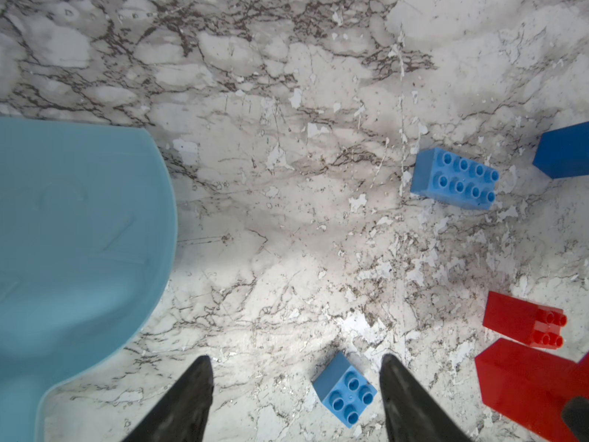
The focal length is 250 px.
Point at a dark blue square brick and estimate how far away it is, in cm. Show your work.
Pixel: (579, 149)
Opposite edges: (575, 125), (581, 175)
Apparent size = sqrt((581 - 575)^2 + (175 - 125)^2) = 50 px
Actual size: about 4.2 cm
Distance from the camera = focal length * actual size / apparent size = 250 * 4.2 / 50 = 21.0 cm
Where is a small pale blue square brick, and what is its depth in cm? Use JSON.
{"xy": [345, 387], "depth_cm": 17.7}
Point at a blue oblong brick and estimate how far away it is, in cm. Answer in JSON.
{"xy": [452, 179], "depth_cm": 19.2}
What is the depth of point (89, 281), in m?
0.148
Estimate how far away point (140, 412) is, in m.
0.163
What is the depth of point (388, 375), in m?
0.079
